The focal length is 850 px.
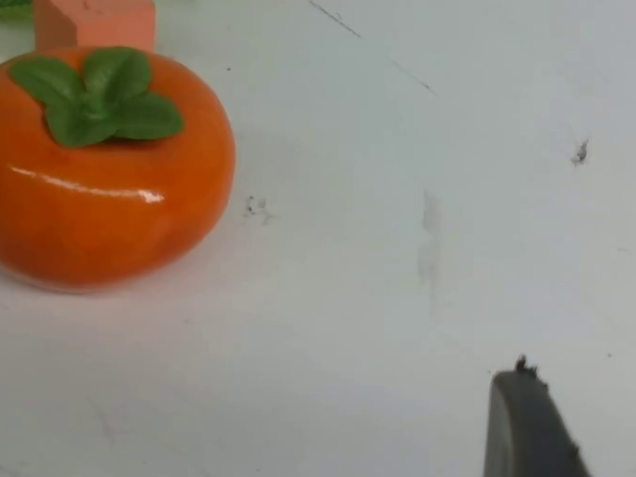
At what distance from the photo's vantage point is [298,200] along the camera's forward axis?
32.2 cm

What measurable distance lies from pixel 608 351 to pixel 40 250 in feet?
0.62

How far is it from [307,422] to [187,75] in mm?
115

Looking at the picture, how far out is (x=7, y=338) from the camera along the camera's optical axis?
0.25 metres

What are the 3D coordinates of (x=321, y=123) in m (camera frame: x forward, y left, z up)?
(0.359, -0.001, 0.049)

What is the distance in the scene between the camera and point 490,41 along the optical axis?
1.417 feet

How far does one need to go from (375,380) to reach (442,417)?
0.02 m

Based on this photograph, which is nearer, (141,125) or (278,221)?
(141,125)

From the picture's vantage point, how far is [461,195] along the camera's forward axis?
34.1cm

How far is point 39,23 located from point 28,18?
0.04m

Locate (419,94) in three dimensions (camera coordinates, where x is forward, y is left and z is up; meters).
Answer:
(0.388, -0.046, 0.065)

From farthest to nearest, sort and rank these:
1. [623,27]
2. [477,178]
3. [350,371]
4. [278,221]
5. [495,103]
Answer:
1. [623,27]
2. [495,103]
3. [477,178]
4. [278,221]
5. [350,371]

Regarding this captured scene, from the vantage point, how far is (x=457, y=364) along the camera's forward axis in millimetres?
279

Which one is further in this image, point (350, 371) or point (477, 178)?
point (477, 178)

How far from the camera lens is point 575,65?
43.1 centimetres

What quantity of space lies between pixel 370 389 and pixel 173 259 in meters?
0.07

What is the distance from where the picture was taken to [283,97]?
368 mm

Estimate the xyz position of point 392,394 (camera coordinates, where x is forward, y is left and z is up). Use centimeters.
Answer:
(26.5, -2.3, -4.8)

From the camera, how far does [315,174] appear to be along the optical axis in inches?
13.18

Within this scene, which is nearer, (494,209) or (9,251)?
(9,251)

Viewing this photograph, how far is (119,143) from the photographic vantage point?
0.794 feet

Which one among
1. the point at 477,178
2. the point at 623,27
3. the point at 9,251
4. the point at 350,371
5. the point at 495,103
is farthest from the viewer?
the point at 623,27

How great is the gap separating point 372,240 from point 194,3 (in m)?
0.17
